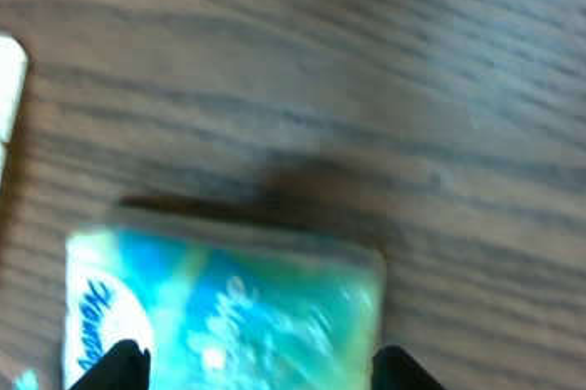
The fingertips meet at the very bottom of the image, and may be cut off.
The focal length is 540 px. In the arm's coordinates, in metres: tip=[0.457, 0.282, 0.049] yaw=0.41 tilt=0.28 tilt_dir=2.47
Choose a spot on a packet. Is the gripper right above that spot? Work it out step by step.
Packet: pixel (243, 300)
Where the gripper would land: (282, 339)
Offset right in the image ~ -0.009 m
Offset up in the image ~ 0.007 m
Image right, in the arm's axes = (cos(yaw), sin(yaw)) = (cos(0.41), sin(0.41)) = (0.917, 0.399)
Image up, in the arm's axes = (-sin(yaw), cos(yaw)) = (-0.399, 0.917)
Move = offset right * image right + offset up * image up = -0.009 * (0.917, 0.399) + 0.007 * (-0.399, 0.917) = (-0.011, 0.003) m
New position = tip + move = (0.457, 0.282) + (-0.011, 0.003) = (0.446, 0.285) m
Distance to move = sqrt((-0.011)**2 + 0.003**2) = 0.011 m
Lined up (within 0.02 m)? 0.011 < 0.02, so yes
